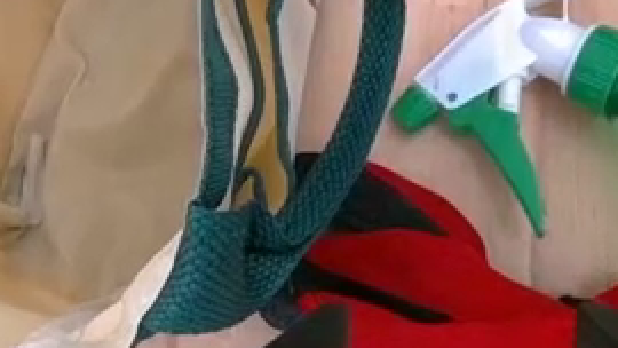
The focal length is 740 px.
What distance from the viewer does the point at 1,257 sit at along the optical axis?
26.8cm

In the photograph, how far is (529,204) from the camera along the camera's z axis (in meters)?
0.25

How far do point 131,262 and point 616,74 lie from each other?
0.614 feet

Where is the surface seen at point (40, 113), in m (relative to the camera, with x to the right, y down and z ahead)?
(-0.099, -0.022, 0.291)

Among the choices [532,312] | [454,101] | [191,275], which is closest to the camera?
[191,275]

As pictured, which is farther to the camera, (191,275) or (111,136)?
(111,136)

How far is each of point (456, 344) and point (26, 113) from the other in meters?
0.18

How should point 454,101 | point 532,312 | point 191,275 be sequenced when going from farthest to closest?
1. point 454,101
2. point 532,312
3. point 191,275

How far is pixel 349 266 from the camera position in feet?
0.81

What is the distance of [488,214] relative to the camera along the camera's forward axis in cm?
28.0

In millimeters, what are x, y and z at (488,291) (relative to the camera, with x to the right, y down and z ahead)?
(59, 39, 237)

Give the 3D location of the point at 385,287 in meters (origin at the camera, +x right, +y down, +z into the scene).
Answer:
(0.025, 0.037, 0.239)

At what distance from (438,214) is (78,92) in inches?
5.58

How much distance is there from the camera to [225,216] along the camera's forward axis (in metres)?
0.14

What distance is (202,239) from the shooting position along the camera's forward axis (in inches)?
5.32

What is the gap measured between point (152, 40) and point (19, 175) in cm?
7.0

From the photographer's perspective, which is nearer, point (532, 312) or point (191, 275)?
point (191, 275)

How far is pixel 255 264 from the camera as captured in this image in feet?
0.49

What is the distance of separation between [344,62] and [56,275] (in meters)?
0.13

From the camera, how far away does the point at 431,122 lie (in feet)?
0.91

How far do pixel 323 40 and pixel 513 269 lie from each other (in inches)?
4.53

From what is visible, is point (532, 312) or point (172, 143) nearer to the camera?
point (532, 312)

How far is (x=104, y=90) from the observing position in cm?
29.0
